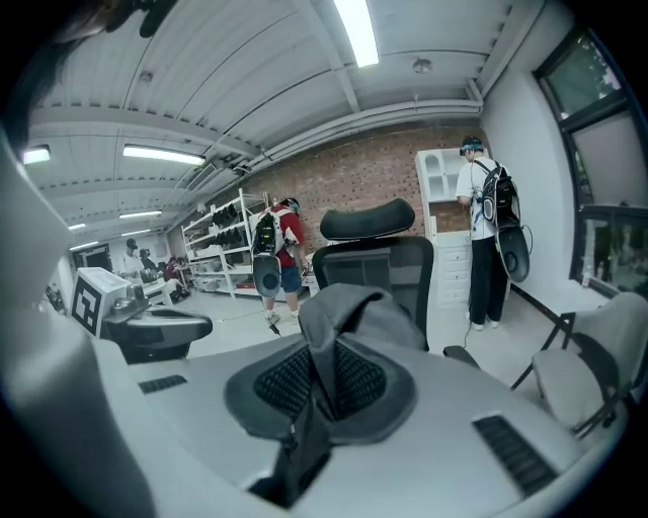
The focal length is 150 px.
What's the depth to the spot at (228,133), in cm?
159.8
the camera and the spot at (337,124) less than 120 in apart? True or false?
true
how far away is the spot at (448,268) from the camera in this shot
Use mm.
1353
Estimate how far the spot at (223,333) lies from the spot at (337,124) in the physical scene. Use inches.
124.3
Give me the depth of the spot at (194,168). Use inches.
88.9
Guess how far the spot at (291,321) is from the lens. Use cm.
181.5
